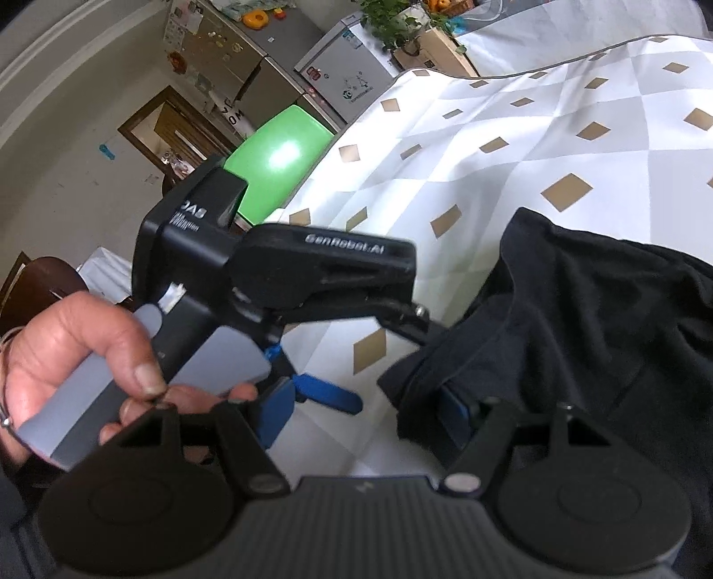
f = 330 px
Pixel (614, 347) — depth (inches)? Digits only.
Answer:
5.7
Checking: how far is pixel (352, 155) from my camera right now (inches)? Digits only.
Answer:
26.1
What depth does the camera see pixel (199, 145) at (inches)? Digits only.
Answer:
133.2
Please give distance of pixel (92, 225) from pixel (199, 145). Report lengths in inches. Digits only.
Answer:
65.1
